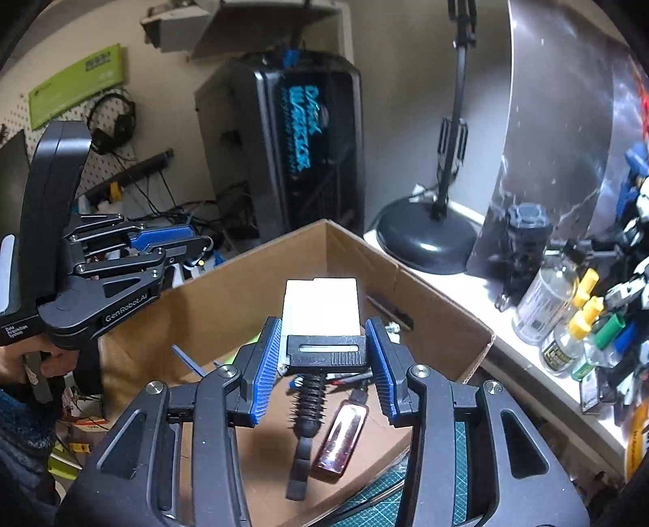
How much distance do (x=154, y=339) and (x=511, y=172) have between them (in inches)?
17.74

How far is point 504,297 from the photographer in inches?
8.61

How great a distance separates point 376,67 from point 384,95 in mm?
62

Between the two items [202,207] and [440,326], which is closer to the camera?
[440,326]

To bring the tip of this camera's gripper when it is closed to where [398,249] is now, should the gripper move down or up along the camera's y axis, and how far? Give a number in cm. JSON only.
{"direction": "up", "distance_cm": 5.0}

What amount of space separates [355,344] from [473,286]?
0.710 feet

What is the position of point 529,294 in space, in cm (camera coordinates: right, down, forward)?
(20.3, 3.3, 18.2)

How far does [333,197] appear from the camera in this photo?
0.406 meters

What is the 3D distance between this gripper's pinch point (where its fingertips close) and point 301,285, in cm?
2.8

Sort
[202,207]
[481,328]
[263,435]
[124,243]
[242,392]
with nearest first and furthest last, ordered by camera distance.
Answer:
[242,392], [124,243], [481,328], [263,435], [202,207]

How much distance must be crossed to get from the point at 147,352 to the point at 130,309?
0.683 ft

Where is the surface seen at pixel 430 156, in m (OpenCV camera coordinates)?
(0.186, -0.180, 0.377)

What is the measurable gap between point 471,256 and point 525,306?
89 mm

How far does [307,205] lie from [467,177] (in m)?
0.260

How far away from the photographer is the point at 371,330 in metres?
0.110

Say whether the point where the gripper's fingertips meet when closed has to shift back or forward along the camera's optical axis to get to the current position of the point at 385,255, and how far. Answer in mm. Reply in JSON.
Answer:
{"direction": "forward", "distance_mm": 161}

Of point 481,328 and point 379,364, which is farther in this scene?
point 481,328

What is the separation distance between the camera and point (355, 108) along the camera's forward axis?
348 mm

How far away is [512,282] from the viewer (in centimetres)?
21.7

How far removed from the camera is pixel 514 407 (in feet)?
0.172

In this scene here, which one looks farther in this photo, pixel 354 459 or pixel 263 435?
pixel 263 435

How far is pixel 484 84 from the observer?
0.233 metres

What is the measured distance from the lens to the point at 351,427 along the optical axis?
234 millimetres

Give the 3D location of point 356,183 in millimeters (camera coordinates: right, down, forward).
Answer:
(59, -136, 421)

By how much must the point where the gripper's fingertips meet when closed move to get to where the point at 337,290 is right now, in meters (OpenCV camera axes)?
(0.007, -0.021, 0.005)

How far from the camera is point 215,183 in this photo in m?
0.659

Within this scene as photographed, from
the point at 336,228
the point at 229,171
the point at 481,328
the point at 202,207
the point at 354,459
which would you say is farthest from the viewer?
the point at 202,207
